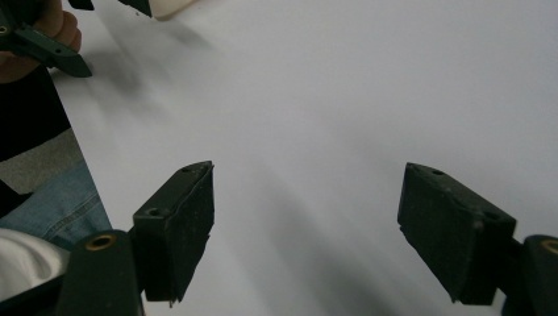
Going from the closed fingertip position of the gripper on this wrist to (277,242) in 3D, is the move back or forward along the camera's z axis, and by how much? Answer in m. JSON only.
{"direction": "forward", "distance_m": 0.031}

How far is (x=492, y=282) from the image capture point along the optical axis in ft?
0.217

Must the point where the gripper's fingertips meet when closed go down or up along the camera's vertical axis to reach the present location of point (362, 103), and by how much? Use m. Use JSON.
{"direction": "up", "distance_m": 0.040}

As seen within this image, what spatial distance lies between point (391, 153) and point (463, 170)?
0.112 feet

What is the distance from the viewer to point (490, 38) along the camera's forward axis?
0.175 m

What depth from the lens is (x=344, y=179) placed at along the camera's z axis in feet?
0.500

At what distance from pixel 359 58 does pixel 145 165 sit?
0.552 feet

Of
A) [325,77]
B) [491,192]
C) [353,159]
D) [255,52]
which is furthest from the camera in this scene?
[255,52]

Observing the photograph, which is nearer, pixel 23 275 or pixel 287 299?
pixel 287 299

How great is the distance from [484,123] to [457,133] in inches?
0.58

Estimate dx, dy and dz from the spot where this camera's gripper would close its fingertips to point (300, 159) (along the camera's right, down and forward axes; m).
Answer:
(0.004, -0.005, 0.054)

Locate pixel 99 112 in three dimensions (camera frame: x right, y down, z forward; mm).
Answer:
(-161, -41, 256)

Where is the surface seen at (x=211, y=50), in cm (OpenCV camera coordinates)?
(-6.1, -9.7, 25.9)

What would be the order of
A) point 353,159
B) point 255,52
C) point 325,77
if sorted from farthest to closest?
1. point 255,52
2. point 325,77
3. point 353,159

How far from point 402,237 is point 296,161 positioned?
6.8 cm

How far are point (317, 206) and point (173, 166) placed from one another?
0.104 meters

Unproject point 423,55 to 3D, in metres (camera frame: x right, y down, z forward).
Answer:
(0.093, -0.066, 0.183)

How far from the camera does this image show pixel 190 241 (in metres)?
0.077

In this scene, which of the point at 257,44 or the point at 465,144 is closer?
the point at 465,144

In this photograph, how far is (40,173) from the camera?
127.4 cm

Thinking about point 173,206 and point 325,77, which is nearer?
point 173,206

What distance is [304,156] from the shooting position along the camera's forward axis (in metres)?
0.167

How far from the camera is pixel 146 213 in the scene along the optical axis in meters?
0.066

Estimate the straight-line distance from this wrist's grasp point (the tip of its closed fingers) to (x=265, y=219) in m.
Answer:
0.051

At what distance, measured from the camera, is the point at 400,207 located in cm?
9.5

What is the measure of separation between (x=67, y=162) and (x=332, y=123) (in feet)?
4.751

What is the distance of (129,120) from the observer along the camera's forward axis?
0.237m
